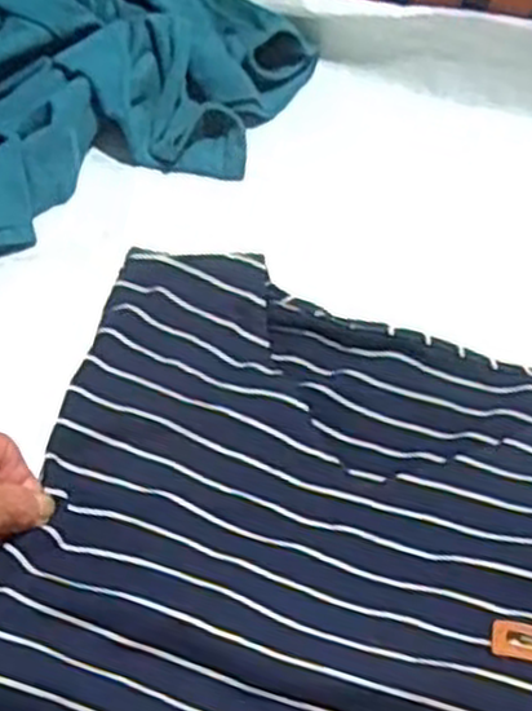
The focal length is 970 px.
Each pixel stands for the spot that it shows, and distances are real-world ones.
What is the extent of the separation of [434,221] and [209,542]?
299 millimetres

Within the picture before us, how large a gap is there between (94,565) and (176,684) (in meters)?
0.07

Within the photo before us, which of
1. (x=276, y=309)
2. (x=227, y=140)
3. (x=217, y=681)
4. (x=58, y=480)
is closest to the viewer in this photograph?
(x=217, y=681)

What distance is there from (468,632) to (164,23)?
396mm

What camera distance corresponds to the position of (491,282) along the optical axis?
2.137ft

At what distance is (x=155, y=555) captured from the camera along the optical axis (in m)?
0.45

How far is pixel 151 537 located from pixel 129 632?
2.03 inches

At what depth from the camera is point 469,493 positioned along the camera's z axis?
48.4 centimetres

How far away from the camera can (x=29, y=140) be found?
56.3cm

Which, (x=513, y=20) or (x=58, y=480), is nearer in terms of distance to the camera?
(x=58, y=480)

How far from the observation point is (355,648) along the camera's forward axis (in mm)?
425

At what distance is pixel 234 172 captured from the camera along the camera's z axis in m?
0.61

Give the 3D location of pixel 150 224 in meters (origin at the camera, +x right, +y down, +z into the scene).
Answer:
(-0.070, -0.077, 0.593)

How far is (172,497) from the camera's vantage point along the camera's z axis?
46.8cm

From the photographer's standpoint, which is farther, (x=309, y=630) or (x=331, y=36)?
(x=331, y=36)

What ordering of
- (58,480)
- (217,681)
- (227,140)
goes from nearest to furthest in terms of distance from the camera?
1. (217,681)
2. (58,480)
3. (227,140)

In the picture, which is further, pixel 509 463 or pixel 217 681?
pixel 509 463

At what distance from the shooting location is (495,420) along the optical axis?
0.51m

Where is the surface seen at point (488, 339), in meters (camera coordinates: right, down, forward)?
(0.140, -0.008, 0.635)

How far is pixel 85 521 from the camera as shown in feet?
1.47

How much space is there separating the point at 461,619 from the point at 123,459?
17.8cm

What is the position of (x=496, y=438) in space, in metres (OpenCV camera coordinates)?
(0.117, 0.044, 0.503)
